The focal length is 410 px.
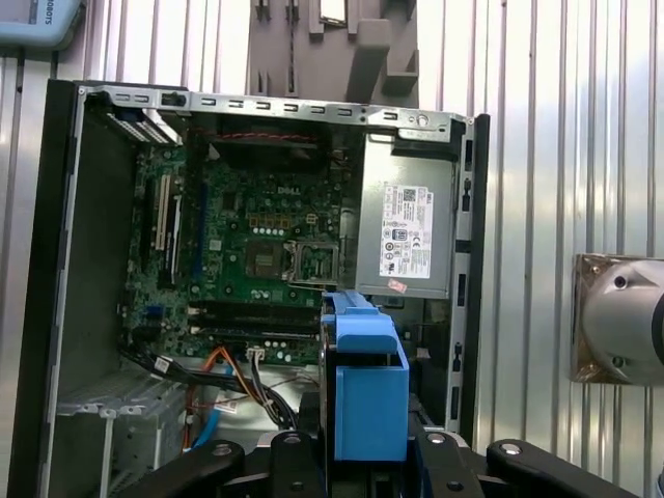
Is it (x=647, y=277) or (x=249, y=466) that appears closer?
(x=249, y=466)

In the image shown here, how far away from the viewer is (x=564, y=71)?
52.7cm

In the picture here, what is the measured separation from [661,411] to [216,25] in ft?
2.425

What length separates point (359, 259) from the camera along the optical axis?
345 millimetres

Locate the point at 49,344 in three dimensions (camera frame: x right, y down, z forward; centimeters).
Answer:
(-22.0, 7.2, 32.0)

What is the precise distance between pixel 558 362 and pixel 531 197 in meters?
0.209

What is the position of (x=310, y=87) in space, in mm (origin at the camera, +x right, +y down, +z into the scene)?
(-23, -205, 506)

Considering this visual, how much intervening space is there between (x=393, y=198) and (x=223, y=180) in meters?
0.229

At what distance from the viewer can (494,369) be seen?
0.507 meters

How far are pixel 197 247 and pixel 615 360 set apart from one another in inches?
20.09

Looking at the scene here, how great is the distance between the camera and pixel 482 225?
13.22 inches

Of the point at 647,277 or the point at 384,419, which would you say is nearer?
the point at 384,419

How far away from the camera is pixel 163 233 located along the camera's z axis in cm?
46.6

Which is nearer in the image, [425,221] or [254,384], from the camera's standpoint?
[425,221]

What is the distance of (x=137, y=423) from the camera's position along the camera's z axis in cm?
34.5

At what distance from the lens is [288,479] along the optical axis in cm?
9.3

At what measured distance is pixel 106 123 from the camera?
0.399m

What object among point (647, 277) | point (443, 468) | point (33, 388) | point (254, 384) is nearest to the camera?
point (443, 468)

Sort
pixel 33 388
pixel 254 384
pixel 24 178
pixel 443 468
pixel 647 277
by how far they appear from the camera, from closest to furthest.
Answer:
pixel 443 468
pixel 33 388
pixel 254 384
pixel 647 277
pixel 24 178

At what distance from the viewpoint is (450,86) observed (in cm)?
52.0

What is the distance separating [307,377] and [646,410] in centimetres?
42.8

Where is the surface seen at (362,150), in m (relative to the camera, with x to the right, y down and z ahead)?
(0.029, -0.090, 0.361)

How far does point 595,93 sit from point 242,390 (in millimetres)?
566
